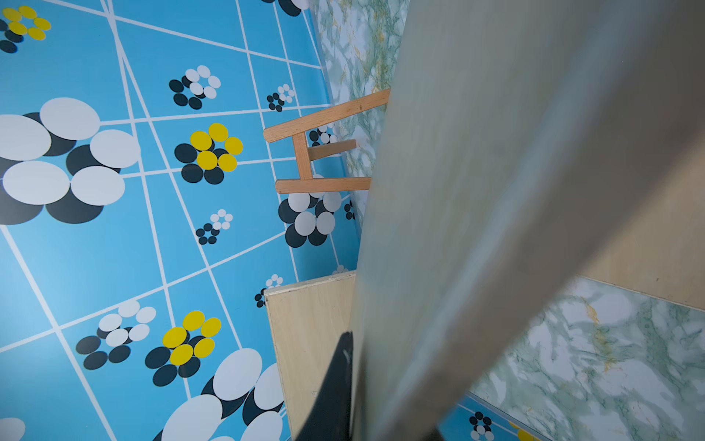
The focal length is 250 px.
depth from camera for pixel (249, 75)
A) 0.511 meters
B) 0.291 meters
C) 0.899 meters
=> A)
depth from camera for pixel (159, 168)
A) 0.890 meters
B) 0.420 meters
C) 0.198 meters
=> B)
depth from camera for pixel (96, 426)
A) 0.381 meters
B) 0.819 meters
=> A)
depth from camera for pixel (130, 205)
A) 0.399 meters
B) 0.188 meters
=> A)
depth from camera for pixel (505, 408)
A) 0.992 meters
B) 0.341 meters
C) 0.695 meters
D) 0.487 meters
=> D)
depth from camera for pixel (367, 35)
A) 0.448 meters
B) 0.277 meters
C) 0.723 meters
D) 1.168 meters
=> A)
